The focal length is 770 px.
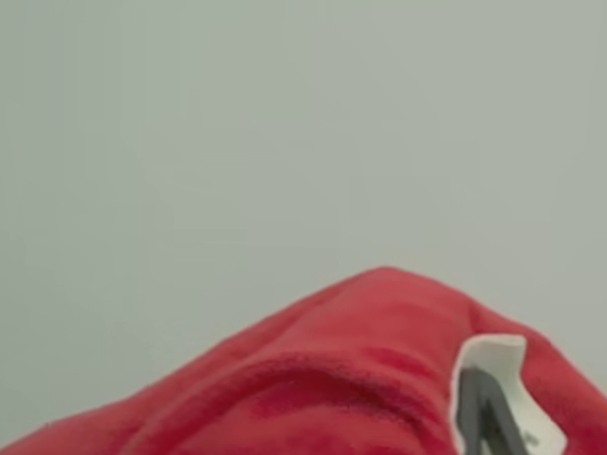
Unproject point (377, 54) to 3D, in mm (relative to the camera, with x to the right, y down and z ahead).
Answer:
(55, -125, 584)

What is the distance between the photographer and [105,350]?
633 millimetres

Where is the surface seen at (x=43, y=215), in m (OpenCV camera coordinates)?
(-0.191, -0.006, 0.624)

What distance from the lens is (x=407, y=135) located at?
1.932 ft

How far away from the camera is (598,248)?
583mm

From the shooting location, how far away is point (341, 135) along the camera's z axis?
59.4cm

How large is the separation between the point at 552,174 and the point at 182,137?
27.8 cm

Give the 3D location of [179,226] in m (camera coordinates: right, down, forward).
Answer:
(-0.092, 0.001, 0.615)

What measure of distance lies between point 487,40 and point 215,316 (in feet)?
0.963

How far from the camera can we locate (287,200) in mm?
604

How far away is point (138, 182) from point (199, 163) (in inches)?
1.88

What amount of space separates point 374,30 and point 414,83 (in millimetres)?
47

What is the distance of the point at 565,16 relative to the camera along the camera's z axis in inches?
22.27

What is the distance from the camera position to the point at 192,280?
2.031 ft

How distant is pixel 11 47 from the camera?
0.610 meters

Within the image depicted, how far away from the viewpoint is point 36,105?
24.17 inches
